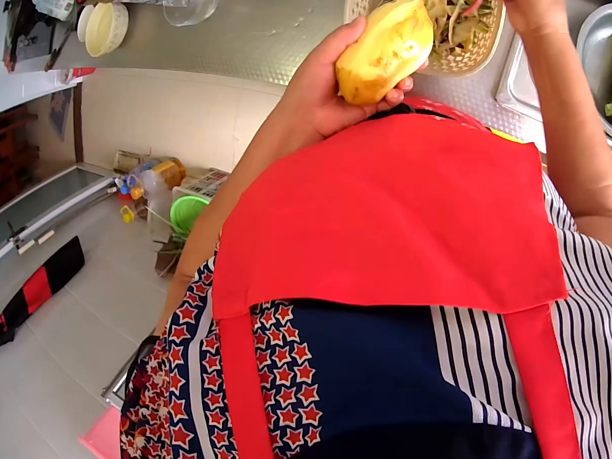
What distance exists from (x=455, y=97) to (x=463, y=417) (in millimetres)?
458

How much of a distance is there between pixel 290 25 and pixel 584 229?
0.518 m

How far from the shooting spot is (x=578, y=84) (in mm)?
187

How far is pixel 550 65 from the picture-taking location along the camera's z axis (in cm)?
19.7

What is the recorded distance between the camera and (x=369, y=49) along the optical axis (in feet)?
0.721

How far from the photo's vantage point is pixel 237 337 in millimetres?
156

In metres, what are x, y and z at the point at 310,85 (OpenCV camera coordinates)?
(-0.001, -0.127, 0.255)

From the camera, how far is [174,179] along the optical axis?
65.55 inches

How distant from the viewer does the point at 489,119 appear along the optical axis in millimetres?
405

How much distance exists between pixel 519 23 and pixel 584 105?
10.8cm

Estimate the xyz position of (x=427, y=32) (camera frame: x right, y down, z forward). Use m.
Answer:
(0.094, -0.170, 0.211)

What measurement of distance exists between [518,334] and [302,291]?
10.3 centimetres

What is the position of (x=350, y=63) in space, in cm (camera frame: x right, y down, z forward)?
(3.1, -13.7, 22.9)

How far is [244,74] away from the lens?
20.48 inches

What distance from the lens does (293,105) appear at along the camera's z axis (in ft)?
0.874

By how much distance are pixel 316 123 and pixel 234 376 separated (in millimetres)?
218

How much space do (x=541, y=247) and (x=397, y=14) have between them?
0.686 ft

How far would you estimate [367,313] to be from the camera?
13.7cm
